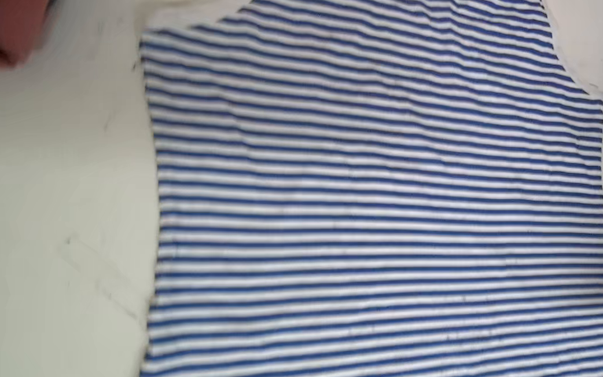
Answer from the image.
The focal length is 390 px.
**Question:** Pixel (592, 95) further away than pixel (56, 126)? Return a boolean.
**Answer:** true

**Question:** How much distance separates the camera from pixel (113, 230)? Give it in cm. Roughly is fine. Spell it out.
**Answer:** twenty-eight centimetres

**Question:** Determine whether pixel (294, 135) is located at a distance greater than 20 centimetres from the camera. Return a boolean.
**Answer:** true

